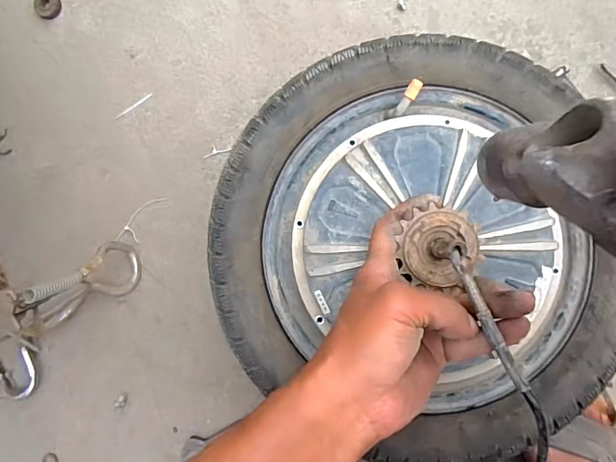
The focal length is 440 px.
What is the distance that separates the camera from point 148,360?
0.56 m

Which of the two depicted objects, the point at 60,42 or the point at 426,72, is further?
the point at 60,42

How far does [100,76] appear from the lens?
0.57 metres

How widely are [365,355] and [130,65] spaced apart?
50.7 cm

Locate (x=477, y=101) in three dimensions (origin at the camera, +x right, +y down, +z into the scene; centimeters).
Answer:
(14.3, -11.1, 36.7)

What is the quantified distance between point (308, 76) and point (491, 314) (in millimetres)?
232

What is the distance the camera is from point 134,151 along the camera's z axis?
0.58m

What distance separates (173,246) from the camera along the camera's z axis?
1.839 feet

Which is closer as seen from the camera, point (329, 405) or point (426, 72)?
point (329, 405)

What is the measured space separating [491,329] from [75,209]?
1.752 ft

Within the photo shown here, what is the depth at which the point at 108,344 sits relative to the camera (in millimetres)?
562

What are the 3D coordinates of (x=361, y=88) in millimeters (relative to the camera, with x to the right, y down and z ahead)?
(45, -121, 364)

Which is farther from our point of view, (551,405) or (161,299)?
(161,299)

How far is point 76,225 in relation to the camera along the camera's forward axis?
1.913ft

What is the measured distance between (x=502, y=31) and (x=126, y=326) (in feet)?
1.94

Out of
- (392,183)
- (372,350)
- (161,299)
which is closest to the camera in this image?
(372,350)

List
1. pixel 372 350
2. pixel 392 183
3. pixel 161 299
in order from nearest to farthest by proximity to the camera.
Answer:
pixel 372 350 → pixel 392 183 → pixel 161 299

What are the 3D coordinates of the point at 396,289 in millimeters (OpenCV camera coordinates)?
(50, 33, 249)

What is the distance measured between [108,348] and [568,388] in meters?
0.51

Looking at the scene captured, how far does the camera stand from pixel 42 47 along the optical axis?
1.910 ft

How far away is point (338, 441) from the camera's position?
0.25 metres

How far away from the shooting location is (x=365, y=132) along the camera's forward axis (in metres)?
0.36

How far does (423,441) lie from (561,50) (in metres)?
0.46
